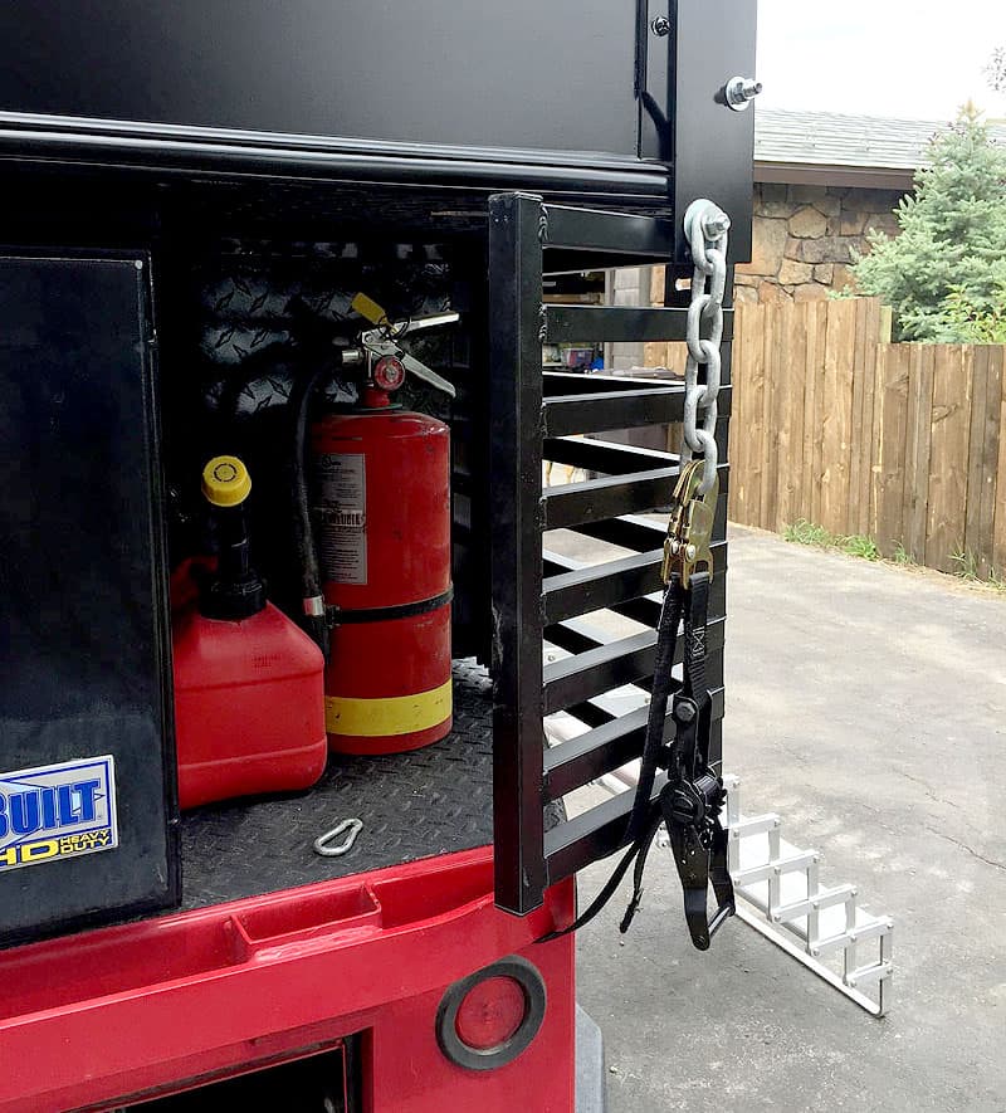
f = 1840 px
which nearer the fire extinguisher hose seen at <302, 511> vs the black steel post seen at <514, 541> ... The black steel post
farther item, the surface at <86, 956> vs the red fire extinguisher seen at <386, 557> ... The red fire extinguisher seen at <386, 557>
closer to camera (the red gas can seen at <240, 670> vs the surface at <103, 937>) ... The surface at <103, 937>
range the black steel post seen at <514, 541> to the red gas can seen at <240, 670> ... 0.50 metres
range to the galvanized steel chain seen at <699, 345> ... 1.89 metres
direct distance the fire extinguisher hose seen at <302, 511>–the red fire extinguisher seen at <386, 557> ... 0.12 metres
distance from camera to the surface at <151, 764> ... 1.85 metres
the galvanized steel chain seen at <699, 345> / the surface at <389, 32> distance ... 0.44 metres
